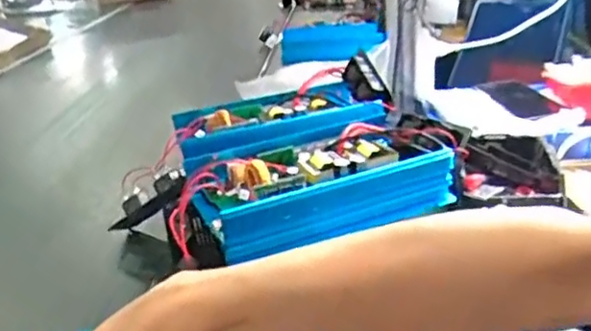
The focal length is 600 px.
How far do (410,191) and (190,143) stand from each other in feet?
0.866

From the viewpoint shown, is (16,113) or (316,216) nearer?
(316,216)

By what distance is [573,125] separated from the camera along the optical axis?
793mm

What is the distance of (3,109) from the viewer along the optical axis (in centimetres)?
170.0

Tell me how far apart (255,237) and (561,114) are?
463mm

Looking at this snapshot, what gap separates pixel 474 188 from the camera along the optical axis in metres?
0.706

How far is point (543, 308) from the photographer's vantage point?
12.85 inches

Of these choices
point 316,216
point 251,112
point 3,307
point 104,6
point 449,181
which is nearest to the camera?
point 316,216

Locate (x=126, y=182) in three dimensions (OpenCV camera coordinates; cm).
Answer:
(-23.2, 2.4, 82.4)

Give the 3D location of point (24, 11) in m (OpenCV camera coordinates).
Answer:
(-1.102, -0.629, 2.443)

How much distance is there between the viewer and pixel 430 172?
25.29 inches

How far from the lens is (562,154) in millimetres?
784

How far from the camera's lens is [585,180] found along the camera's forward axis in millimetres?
761

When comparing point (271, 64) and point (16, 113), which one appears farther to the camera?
point (16, 113)

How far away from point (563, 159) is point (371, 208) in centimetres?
31.8

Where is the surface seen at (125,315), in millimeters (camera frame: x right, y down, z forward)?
(-82, 72, 291)

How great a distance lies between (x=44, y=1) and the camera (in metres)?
2.531

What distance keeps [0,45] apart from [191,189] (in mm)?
1234

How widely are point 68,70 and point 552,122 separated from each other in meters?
2.054

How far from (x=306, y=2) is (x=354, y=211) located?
1.630 m

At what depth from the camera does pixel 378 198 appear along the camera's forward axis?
24.58 inches

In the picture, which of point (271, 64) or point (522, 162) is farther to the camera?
point (271, 64)

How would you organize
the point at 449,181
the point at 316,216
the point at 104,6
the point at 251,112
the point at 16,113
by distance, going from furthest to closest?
the point at 104,6
the point at 16,113
the point at 251,112
the point at 449,181
the point at 316,216
